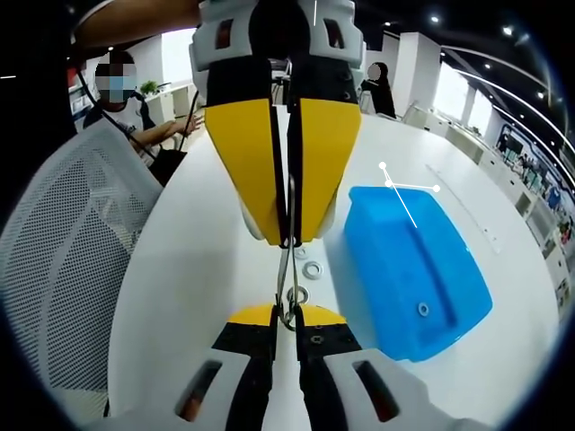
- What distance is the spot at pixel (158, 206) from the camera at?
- 22.2 cm
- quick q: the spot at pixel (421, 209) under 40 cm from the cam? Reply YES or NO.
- YES
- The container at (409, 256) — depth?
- 18.7 cm
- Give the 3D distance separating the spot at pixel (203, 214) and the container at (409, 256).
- 25.2 cm
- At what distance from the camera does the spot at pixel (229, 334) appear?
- 6.9 cm
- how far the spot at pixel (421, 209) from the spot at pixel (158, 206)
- 35.6 cm
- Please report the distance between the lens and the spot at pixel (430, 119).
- 232.4 cm
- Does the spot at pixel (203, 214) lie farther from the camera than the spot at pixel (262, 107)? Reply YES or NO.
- YES
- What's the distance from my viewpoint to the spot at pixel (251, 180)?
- 5.4 cm
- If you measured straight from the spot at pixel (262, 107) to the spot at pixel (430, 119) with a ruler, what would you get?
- 379.2 cm
